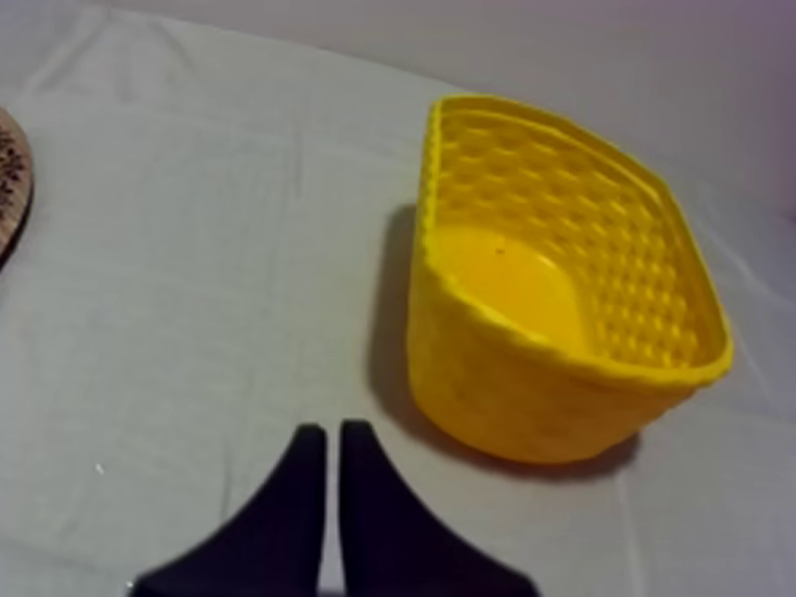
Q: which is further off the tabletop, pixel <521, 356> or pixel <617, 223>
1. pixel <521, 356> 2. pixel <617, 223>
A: 1
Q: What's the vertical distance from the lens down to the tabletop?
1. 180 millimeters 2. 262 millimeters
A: 2
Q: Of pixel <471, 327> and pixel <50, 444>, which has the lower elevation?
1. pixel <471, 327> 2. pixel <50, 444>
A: 2
